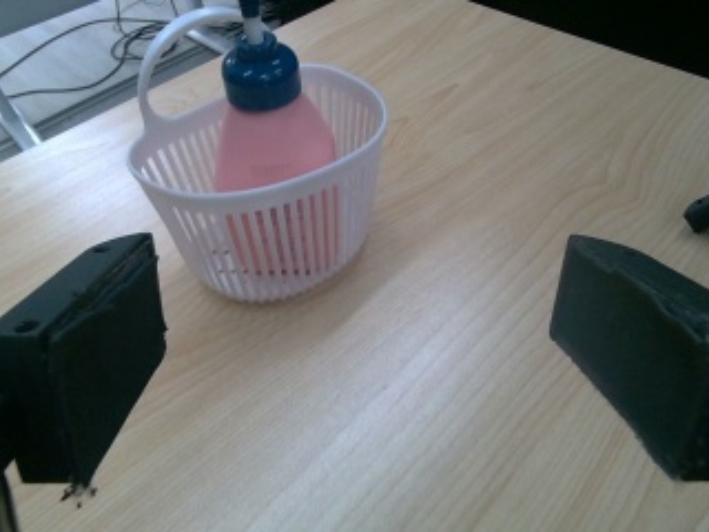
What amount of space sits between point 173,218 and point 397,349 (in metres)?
0.142

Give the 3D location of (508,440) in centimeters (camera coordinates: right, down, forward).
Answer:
(7.7, 8.7, 24.5)

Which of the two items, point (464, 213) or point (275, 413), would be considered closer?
point (275, 413)

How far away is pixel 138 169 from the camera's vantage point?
0.824ft

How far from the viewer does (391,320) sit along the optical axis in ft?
0.951

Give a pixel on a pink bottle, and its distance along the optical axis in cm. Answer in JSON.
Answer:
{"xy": [275, 142], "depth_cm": 23.6}

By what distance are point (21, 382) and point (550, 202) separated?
34.7cm

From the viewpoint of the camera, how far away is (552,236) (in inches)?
13.03

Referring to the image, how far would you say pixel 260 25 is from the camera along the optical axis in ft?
0.696

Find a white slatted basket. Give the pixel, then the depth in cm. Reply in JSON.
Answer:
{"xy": [269, 249], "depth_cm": 25.5}

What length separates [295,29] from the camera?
52.7cm

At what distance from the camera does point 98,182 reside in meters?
0.374

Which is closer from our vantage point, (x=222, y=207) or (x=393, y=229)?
(x=222, y=207)

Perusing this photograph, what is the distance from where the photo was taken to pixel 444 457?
24.0cm

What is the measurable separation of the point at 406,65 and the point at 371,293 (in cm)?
27.7

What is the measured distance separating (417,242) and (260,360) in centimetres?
13.1

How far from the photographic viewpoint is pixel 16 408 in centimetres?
6.4

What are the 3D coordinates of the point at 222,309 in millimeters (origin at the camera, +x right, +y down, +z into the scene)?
(-82, 27, 295)
